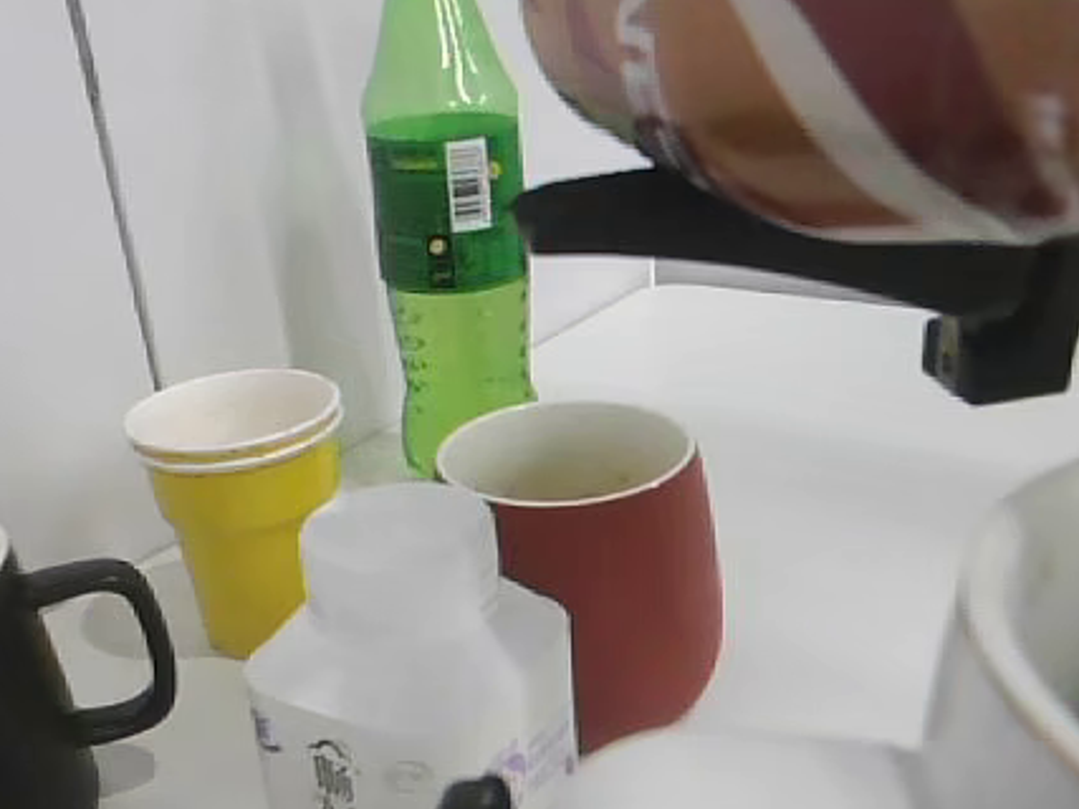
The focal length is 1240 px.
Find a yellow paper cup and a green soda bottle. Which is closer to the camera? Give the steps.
Yellow paper cup: pixel (246, 489), depth ~ 40.0 cm
Green soda bottle: pixel (451, 213), depth ~ 47.4 cm
Depths: 40.0 < 47.4
Closer to the camera: yellow paper cup
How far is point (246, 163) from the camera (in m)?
0.515
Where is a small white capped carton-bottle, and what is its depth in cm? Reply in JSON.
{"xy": [403, 709], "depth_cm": 23.7}
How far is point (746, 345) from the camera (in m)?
0.677
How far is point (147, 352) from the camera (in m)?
0.495
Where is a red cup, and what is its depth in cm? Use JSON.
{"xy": [590, 567], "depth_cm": 33.9}
